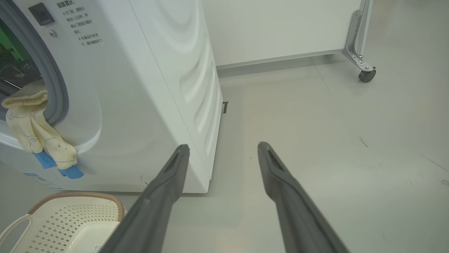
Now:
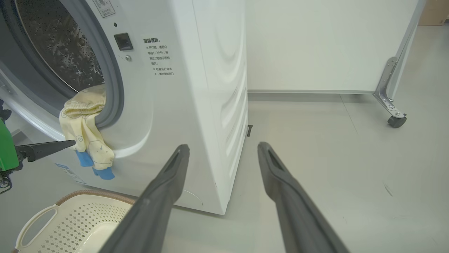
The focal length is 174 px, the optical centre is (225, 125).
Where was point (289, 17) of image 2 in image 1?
out of view
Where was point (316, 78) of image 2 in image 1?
[285, 43]
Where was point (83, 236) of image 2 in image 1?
[67, 240]
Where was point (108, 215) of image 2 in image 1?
[90, 215]
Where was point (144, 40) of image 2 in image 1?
[58, 4]
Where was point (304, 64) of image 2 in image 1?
[271, 29]
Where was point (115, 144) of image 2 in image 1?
[74, 140]
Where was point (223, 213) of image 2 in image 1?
[205, 191]
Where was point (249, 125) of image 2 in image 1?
[225, 102]
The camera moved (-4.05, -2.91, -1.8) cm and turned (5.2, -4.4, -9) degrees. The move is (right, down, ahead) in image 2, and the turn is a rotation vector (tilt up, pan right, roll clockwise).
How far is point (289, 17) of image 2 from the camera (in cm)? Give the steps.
Match in image 1: out of view, so can't triangulate
Estimated depth: about 65.5 cm
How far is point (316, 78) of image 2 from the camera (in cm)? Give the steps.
Match in image 1: (285, 43)
Lens distortion: small
Without the rotation = (285, 43) rotated by (-5.2, 4.4, 9) degrees = (309, 70)
Parallax in y = 70 - 78 = -8 px, too small to triangulate
Estimated depth: about 77.0 cm
